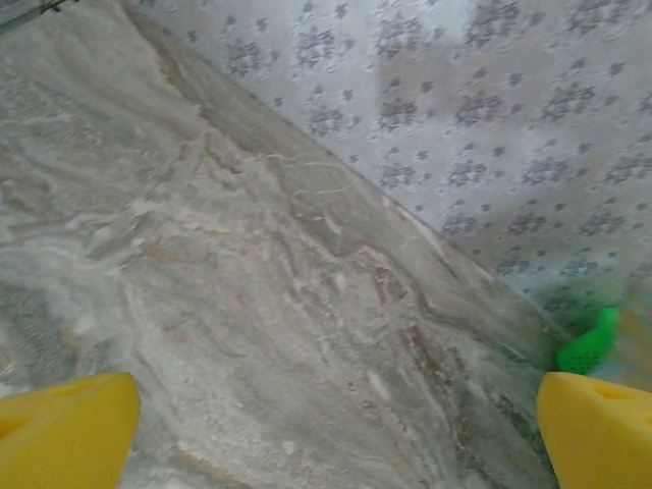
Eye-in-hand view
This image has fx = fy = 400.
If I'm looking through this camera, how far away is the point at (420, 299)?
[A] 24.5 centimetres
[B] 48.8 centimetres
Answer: B
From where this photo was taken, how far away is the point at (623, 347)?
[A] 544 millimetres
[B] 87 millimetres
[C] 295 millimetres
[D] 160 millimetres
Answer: A
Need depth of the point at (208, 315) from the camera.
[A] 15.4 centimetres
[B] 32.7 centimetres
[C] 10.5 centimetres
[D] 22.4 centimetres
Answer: B
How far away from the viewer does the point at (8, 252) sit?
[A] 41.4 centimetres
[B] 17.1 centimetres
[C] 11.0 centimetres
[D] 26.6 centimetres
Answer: D
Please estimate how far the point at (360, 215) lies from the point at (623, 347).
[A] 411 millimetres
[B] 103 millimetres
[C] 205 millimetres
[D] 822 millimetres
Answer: A
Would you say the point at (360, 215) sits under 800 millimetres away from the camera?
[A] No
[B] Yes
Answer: B
